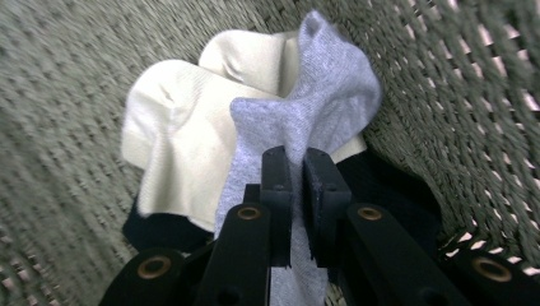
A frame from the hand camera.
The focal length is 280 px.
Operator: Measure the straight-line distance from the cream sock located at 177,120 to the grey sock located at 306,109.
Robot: 8.2 centimetres
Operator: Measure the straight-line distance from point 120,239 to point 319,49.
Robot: 17.2 centimetres
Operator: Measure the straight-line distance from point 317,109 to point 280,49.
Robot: 5.8 centimetres
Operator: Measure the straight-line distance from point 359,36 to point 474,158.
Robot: 9.2 centimetres
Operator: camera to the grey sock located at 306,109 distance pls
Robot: 10.0 centimetres
